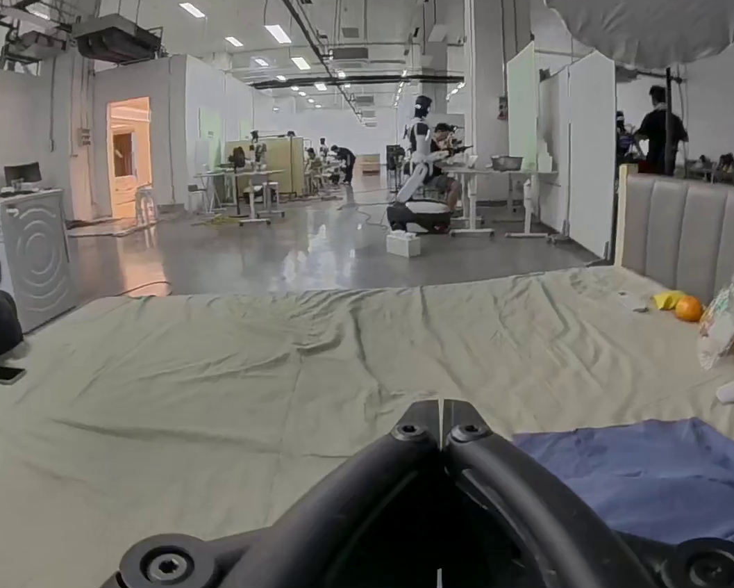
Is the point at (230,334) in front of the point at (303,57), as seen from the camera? Yes.
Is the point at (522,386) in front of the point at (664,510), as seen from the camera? No.
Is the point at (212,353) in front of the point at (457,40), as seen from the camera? Yes.
